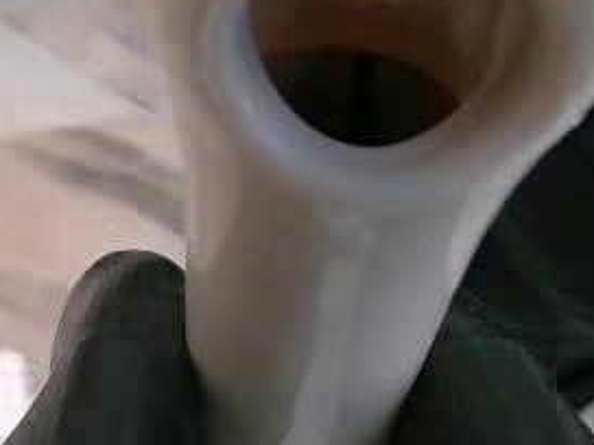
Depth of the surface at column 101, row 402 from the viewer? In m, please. 0.066 m
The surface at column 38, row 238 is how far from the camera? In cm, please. 92.3 cm
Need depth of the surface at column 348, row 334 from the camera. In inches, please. 2.7 in
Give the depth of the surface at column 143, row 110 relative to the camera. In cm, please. 110.3 cm
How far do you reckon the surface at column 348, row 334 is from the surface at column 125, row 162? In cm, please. 99.4 cm
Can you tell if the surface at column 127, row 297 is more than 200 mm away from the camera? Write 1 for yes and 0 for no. 0
